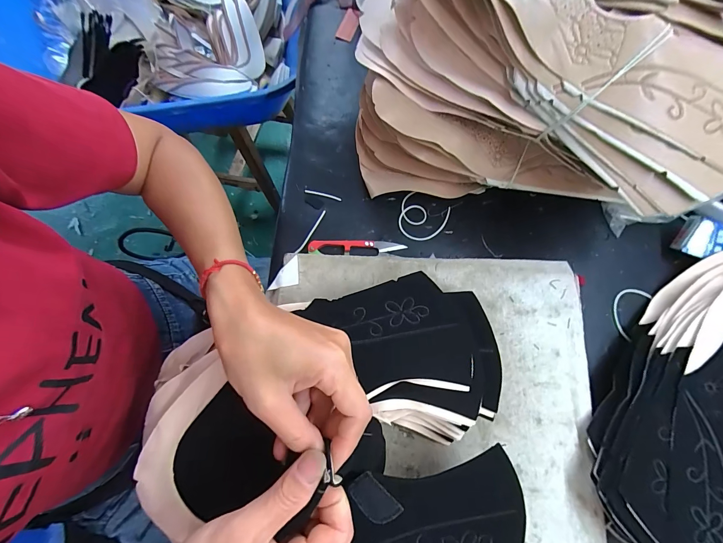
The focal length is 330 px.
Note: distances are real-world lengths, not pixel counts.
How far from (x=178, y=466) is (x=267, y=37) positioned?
79.7 centimetres

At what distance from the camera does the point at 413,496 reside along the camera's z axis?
0.770ft

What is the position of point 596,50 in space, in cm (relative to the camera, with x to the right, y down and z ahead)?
(16.4, -15.4, 23.2)

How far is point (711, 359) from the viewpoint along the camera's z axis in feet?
0.980

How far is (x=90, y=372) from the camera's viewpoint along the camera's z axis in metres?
0.235

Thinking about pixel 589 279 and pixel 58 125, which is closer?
pixel 58 125

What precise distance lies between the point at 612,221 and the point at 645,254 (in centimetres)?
5.1

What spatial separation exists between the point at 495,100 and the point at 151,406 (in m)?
0.378

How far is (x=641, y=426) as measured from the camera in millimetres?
282

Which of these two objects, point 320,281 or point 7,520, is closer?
point 7,520

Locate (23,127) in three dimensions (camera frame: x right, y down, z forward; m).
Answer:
(-0.194, -0.083, 0.191)

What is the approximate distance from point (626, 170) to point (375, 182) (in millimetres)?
217

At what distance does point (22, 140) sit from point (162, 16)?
74.6 cm

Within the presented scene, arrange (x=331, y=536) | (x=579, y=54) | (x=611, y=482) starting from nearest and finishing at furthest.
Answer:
(x=331, y=536)
(x=579, y=54)
(x=611, y=482)

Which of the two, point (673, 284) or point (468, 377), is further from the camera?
point (673, 284)

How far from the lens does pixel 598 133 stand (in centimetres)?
24.3

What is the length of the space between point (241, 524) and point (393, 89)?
13.37 inches

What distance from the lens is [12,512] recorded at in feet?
0.646

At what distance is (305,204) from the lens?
1.208 ft

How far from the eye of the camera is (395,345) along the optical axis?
0.263 metres

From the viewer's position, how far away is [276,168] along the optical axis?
3.943 ft

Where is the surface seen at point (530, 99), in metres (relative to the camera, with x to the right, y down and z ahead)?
(0.127, -0.129, 0.250)

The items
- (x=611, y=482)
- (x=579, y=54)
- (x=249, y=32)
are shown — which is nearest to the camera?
(x=579, y=54)
